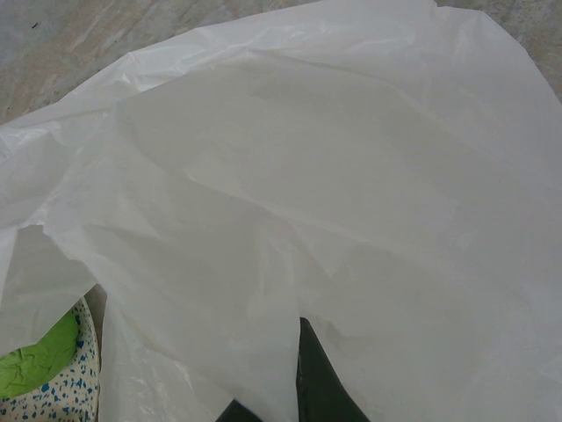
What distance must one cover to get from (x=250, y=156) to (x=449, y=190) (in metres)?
0.144

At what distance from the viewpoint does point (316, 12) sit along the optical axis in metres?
0.268

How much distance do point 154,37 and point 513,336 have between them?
0.407 metres

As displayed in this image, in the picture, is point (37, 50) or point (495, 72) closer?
point (495, 72)

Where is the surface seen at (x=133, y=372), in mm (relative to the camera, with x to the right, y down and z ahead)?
(-115, 122, 260)

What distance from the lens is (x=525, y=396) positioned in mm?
193

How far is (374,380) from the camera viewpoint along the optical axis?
0.686 feet

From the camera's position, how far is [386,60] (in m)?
0.263

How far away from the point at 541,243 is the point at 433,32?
16.9 centimetres

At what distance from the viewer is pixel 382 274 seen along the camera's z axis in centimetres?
22.5

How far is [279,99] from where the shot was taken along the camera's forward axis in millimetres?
273

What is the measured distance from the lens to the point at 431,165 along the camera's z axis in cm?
24.3

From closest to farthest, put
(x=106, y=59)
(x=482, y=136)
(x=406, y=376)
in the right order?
1. (x=406, y=376)
2. (x=482, y=136)
3. (x=106, y=59)

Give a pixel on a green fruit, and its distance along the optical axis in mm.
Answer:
(35, 357), 240 mm

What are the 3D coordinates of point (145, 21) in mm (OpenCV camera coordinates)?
(-150, -205, 368)

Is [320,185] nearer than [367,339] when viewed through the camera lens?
No

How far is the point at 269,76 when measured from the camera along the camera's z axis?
0.276 m
